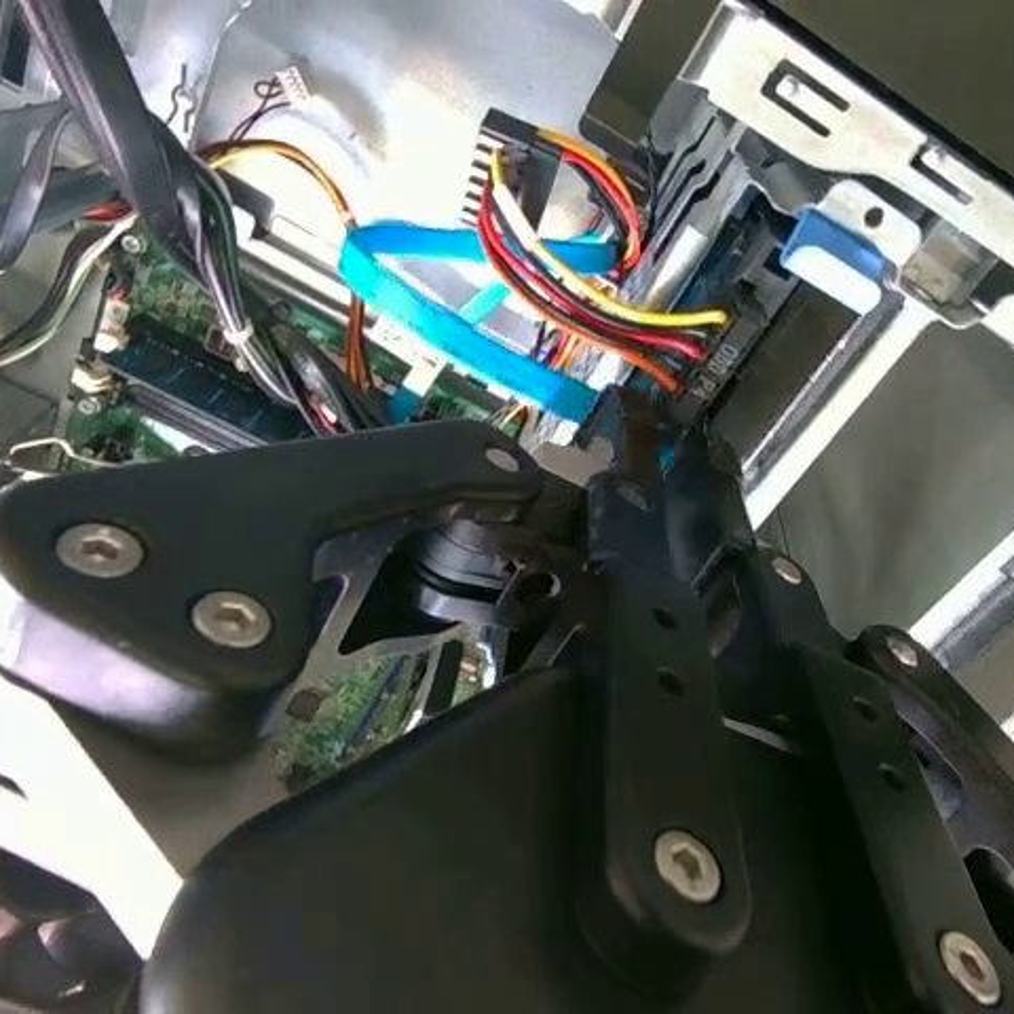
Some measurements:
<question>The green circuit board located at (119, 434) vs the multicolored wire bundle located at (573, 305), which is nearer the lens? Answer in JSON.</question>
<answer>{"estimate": "multicolored wire bundle"}</answer>
